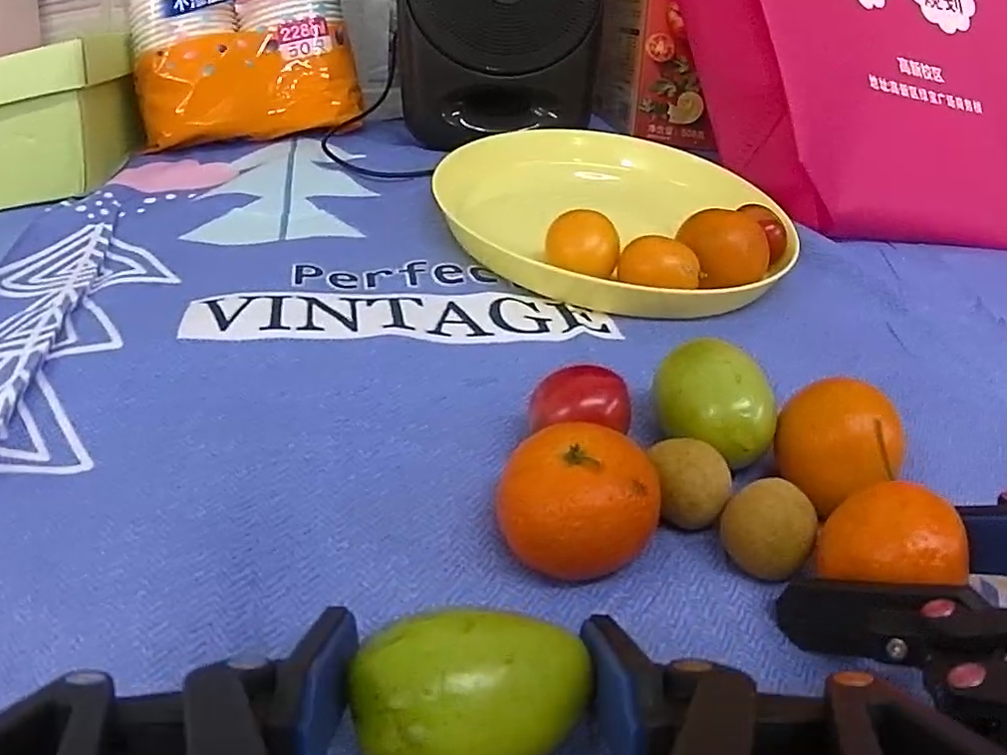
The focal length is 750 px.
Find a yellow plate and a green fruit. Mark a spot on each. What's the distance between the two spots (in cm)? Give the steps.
Yellow plate: pixel (502, 188), depth ~ 37.7 cm
Green fruit: pixel (458, 697), depth ~ 11.9 cm
Offset in the image plane ~ 18.1 cm
Depth offset = 37.7 - 11.9 = 25.8 cm
Straight-line distance = sqrt(offset in the image plane**2 + depth offset**2) = sqrt(18.1**2 + 25.8**2) = 31.5 cm
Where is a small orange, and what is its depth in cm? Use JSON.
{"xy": [895, 531], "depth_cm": 15.3}
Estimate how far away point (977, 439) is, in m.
0.240
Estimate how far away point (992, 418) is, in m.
0.254
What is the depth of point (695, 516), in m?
0.192
